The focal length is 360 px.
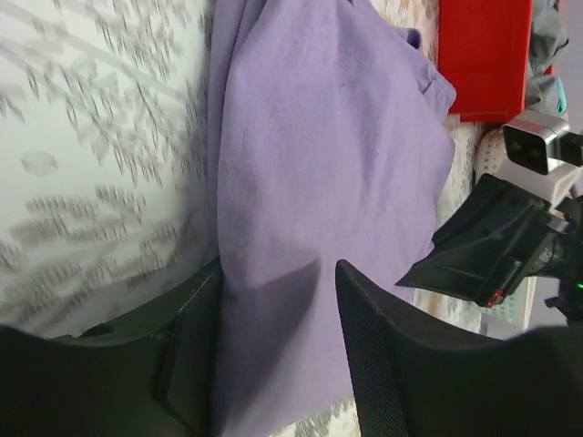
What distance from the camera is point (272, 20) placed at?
137 millimetres

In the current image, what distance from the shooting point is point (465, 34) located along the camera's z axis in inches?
13.20

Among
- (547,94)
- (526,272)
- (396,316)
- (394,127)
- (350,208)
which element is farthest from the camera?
(547,94)

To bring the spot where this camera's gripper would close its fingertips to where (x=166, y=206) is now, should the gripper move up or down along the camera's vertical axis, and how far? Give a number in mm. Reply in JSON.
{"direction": "up", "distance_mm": 24}

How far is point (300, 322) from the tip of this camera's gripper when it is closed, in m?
0.029

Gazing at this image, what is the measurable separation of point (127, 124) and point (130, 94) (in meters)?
0.010

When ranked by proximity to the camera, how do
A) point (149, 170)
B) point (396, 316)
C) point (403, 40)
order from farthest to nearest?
point (403, 40) → point (149, 170) → point (396, 316)

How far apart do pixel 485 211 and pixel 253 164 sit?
0.243m

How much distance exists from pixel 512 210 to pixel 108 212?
0.288 metres

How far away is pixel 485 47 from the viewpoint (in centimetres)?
32.5

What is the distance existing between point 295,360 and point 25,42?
0.482 ft

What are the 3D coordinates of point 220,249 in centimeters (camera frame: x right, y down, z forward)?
(-2.3, 1.0, 13.0)

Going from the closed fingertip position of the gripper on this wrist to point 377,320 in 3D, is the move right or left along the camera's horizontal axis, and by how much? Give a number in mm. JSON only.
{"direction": "right", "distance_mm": 23}

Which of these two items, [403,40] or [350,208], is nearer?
[350,208]

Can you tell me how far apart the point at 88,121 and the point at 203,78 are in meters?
0.049

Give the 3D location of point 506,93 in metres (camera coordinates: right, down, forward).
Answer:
(0.203, -0.117, 0.322)

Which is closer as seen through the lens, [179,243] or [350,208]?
[179,243]

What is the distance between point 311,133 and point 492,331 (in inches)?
29.14

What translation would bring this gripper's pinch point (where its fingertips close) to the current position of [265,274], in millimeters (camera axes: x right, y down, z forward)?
(-6, 2, -10)

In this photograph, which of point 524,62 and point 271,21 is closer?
point 271,21

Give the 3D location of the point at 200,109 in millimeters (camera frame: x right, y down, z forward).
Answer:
(-33, -44, 140)

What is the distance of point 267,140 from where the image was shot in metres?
0.138

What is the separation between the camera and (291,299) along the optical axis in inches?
6.03

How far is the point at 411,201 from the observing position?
0.833 ft

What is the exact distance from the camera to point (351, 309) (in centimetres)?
10.9

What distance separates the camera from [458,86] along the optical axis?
1.155 ft

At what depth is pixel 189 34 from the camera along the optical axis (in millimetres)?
134
